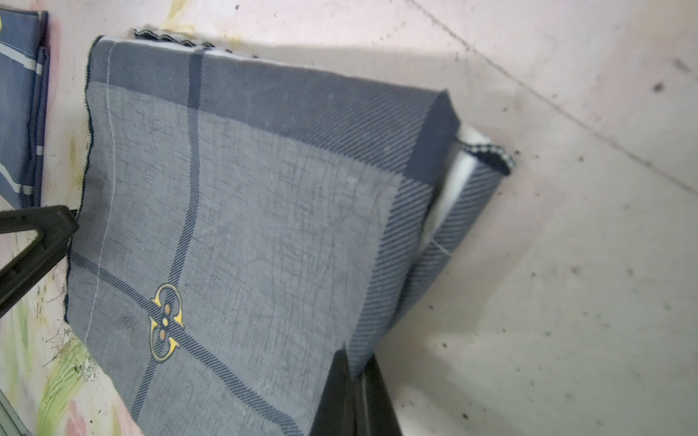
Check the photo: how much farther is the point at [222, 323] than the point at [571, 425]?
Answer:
0.060 metres.
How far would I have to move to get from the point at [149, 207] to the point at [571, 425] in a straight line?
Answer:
0.202 metres.
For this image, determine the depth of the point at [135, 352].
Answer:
0.196 metres.
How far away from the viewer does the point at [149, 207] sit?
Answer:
0.165 metres.
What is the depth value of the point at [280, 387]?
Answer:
0.128 metres.
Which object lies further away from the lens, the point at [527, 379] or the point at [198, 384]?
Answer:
The point at [198, 384].
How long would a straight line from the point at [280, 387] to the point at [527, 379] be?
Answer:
0.095 metres.
